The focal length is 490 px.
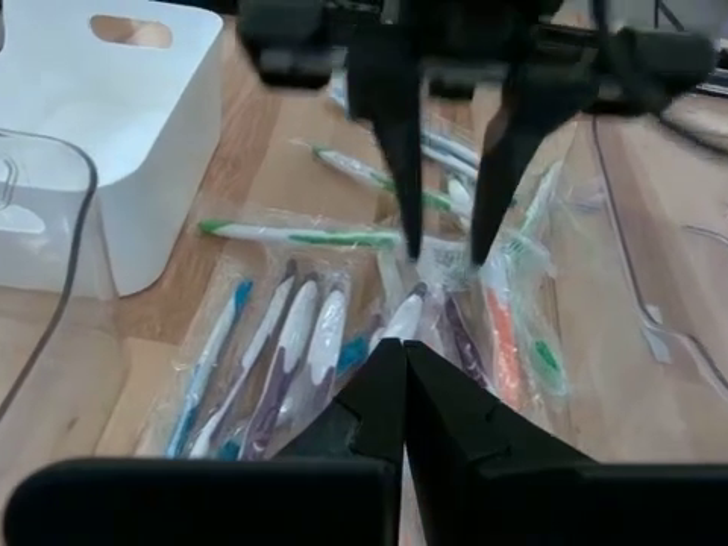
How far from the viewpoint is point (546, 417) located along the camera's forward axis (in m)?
0.243

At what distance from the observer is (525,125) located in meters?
0.195

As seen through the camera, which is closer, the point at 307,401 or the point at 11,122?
the point at 307,401

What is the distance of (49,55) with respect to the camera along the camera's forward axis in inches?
13.10

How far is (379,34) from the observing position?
0.188m

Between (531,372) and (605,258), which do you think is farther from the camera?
(605,258)

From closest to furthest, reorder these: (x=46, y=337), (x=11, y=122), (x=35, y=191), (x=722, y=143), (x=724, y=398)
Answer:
(x=35, y=191) < (x=46, y=337) < (x=724, y=398) < (x=11, y=122) < (x=722, y=143)

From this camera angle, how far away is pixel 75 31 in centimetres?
33.2

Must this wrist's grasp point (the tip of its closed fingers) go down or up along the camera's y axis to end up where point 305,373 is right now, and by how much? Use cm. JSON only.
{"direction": "down", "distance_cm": 3.0}

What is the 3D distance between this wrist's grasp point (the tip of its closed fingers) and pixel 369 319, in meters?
0.157

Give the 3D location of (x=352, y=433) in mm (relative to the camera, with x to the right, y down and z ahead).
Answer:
(-1, 21, 64)

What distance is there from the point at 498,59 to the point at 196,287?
0.190 m

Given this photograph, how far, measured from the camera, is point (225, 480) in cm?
3.4

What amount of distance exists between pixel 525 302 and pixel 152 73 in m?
0.305

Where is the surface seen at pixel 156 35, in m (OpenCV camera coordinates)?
(-0.147, -0.168, 0.345)

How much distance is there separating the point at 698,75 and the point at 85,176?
0.236 m

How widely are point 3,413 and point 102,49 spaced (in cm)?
25.9

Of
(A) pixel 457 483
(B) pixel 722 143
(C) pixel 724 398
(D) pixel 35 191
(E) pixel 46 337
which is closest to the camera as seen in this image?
(A) pixel 457 483

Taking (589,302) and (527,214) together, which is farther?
(527,214)

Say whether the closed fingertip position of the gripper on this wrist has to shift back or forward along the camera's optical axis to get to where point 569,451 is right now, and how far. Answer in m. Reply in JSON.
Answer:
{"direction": "back", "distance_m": 0.048}

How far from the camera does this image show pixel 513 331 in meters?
0.269

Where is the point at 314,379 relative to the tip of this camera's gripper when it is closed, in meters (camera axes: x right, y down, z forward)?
(-0.033, 0.032, 0.126)

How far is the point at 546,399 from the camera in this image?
0.821 ft

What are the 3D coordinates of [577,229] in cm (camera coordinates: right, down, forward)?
(14.9, -3.0, 34.6)

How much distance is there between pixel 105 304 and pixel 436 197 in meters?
0.213

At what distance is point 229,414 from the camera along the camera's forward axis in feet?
0.720

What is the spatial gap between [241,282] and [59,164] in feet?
0.367
